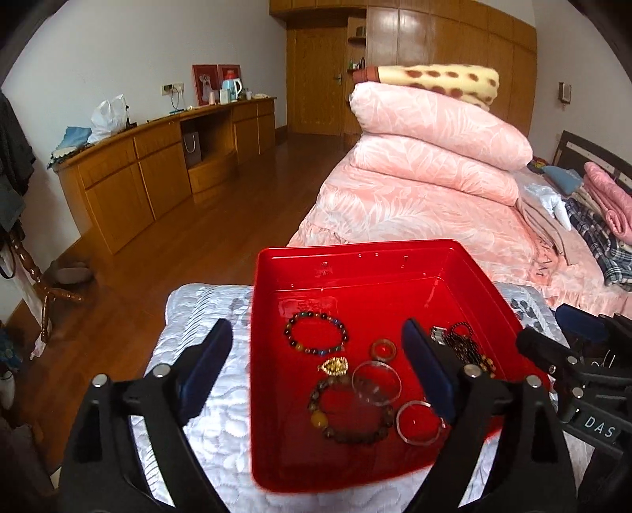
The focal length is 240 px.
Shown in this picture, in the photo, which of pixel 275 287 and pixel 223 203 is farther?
pixel 223 203

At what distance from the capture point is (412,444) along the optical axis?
0.153 m

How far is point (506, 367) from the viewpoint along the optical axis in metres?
0.180

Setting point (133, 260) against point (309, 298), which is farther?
point (133, 260)

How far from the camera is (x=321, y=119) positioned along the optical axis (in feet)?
10.920

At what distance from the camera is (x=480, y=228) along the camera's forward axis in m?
0.562

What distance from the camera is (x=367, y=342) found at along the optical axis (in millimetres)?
241

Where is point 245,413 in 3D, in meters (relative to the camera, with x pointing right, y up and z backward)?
(-0.064, -0.138, -0.178)

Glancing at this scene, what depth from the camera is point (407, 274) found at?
30.3cm

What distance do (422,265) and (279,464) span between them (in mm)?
277

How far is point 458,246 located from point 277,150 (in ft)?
8.783

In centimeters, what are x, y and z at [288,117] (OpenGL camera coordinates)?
(-48.2, 233.0, -347.2)

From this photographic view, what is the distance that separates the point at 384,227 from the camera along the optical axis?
610 mm

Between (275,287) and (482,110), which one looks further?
(482,110)

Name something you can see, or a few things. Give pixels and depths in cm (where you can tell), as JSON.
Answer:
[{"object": "clear bangle", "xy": [375, 383]}, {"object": "small gold pendant", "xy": [334, 366], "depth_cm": 21.6}, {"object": "small amber ring", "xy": [383, 350]}, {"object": "thin silver bangle", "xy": [418, 422]}, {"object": "brown beaded bracelet", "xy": [352, 410]}, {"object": "red plastic tray", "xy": [356, 272], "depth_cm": 29.0}]

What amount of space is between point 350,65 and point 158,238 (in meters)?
3.204

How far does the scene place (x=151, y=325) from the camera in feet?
2.548

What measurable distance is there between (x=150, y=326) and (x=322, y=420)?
2.983ft
